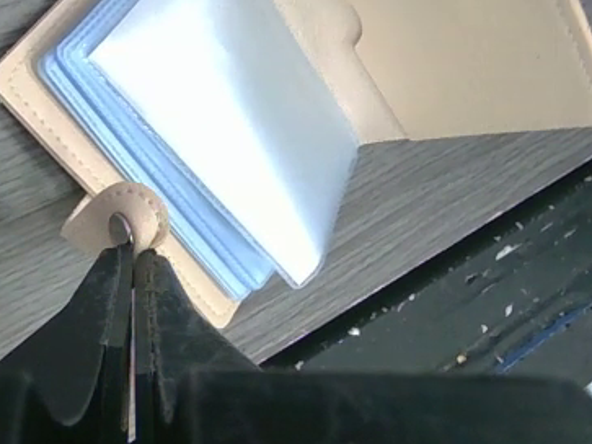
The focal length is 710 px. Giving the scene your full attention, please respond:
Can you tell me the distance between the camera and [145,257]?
5.48 inches

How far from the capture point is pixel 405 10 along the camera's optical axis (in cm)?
18.9

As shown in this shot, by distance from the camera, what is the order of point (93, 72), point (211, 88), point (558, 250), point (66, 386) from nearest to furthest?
point (66, 386)
point (93, 72)
point (211, 88)
point (558, 250)

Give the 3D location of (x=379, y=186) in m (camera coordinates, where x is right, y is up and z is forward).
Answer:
(0.028, 0.013, 0.266)

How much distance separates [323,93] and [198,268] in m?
0.065

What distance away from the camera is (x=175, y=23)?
6.94 inches

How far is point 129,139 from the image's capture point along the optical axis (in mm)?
173

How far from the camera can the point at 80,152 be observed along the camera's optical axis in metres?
0.171

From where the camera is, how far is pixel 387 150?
264 millimetres

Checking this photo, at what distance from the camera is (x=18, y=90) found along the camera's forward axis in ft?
0.524

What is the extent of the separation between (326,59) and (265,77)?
2.2cm

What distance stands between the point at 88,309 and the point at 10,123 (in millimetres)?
83

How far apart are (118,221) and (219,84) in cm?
5.8

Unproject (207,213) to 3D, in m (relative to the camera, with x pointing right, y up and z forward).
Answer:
(-0.024, 0.002, 0.194)

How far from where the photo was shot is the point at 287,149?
208mm

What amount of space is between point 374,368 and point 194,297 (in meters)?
0.105

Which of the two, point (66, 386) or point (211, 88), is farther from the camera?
point (211, 88)

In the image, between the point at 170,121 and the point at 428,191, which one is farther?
the point at 428,191

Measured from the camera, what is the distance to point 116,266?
0.131m

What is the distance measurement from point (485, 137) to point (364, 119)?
0.299 ft

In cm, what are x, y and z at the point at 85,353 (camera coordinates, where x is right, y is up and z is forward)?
(-2.7, -1.7, 8.8)

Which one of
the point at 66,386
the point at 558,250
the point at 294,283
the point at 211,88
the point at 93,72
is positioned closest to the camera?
the point at 66,386
